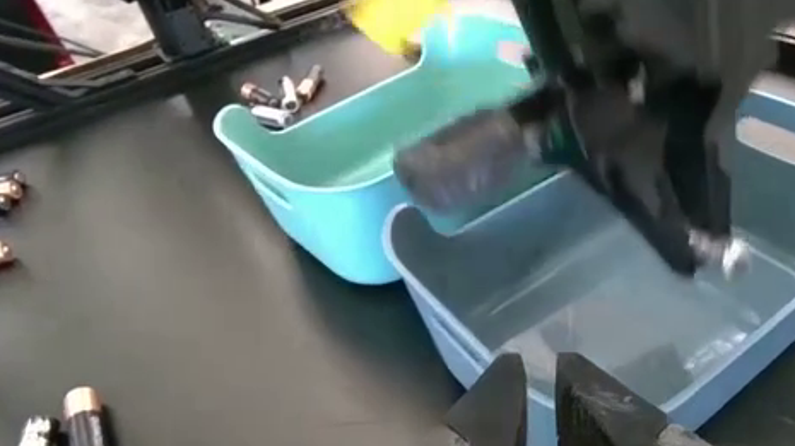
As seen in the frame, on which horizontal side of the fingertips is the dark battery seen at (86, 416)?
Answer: Left
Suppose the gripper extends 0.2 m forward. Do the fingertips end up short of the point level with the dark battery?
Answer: No
